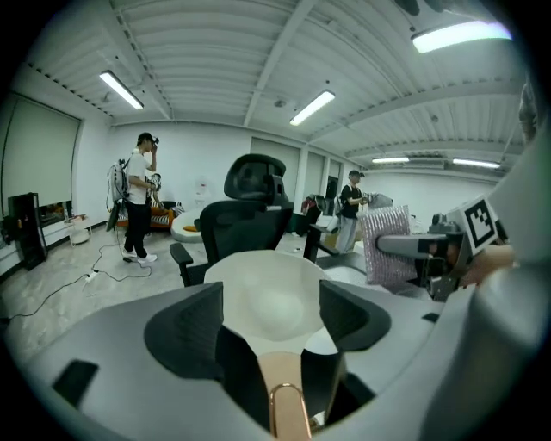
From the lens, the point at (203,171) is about 2.92 m away.
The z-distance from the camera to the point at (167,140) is 2.38 m.
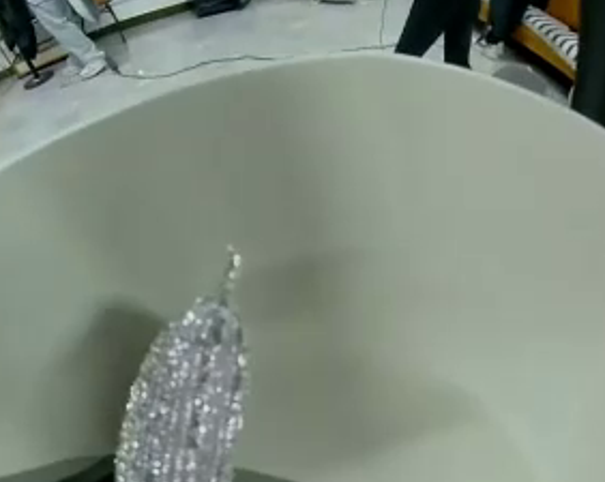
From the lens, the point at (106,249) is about 0.09 m away.
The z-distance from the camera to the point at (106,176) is 0.08 m.
